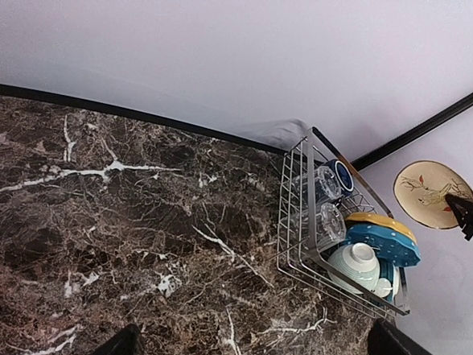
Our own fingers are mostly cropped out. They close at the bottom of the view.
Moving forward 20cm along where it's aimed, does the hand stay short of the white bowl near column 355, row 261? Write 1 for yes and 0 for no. 1
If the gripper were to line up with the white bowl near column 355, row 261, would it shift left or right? right
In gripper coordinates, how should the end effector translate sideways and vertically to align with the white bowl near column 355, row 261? 18.7cm to the right / 21.6cm down
